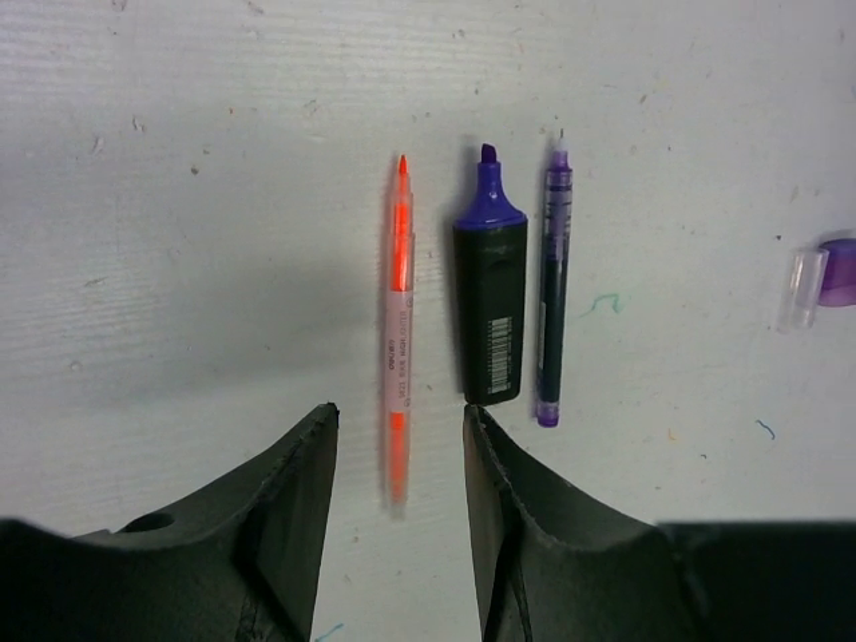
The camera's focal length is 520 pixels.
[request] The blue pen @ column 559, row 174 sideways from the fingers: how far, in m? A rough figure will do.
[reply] 0.05 to the right
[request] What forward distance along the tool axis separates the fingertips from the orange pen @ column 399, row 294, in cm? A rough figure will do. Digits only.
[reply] 5
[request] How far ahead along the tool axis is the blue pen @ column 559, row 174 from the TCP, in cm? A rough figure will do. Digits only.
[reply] 9
